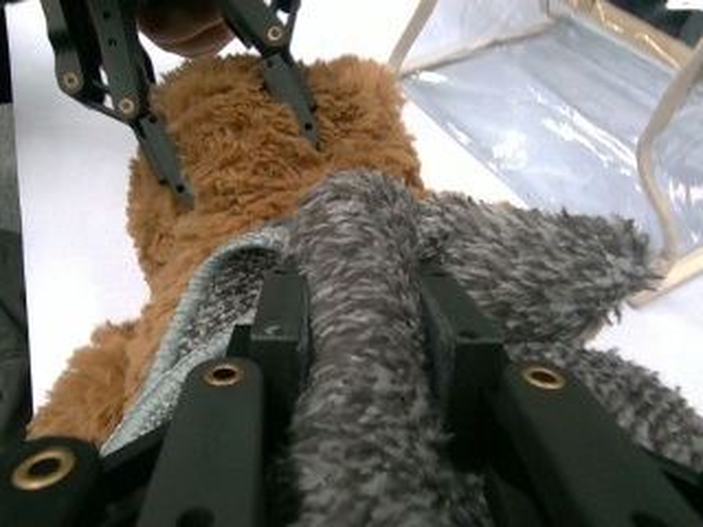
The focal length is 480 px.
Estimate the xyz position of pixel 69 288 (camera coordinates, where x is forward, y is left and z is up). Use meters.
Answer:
(0.244, 0.152, -0.014)

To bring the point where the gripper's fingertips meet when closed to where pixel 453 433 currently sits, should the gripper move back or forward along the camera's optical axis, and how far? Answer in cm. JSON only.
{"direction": "back", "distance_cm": 3.7}

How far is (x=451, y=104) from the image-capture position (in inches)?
14.57

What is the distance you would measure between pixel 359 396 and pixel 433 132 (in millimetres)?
307

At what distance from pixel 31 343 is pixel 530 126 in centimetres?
34.6

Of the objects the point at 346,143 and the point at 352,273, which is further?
the point at 346,143

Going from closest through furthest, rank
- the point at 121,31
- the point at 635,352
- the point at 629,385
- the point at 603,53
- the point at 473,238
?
the point at 629,385, the point at 473,238, the point at 121,31, the point at 635,352, the point at 603,53

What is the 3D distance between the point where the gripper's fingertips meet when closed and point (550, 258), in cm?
5.5

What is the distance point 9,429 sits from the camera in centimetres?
28.6

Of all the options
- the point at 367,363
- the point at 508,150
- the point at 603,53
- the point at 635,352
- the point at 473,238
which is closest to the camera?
the point at 367,363

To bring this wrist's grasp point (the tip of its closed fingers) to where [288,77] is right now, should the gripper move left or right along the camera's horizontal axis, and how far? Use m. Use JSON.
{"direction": "left", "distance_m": 0.022}

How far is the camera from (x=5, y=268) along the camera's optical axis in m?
0.37

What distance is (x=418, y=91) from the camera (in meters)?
0.38

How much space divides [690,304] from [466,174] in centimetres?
14.0

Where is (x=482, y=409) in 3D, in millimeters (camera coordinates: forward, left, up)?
(73, -19, -22)

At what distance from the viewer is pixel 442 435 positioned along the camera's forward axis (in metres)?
0.07

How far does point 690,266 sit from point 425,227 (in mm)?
215

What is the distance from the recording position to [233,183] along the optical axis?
0.17 m

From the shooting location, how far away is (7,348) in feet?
1.04

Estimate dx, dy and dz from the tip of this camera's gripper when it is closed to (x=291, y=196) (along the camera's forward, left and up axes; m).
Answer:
(0.051, 0.019, 0.030)

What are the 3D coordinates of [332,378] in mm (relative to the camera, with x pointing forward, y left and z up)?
(70, 3, -17)

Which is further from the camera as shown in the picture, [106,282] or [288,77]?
[106,282]

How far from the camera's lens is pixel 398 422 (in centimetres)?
6.6

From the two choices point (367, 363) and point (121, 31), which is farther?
point (121, 31)

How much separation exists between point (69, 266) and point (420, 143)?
238 mm

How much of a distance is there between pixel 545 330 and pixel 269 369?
72 millimetres

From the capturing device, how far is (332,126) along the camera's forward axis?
0.18 meters
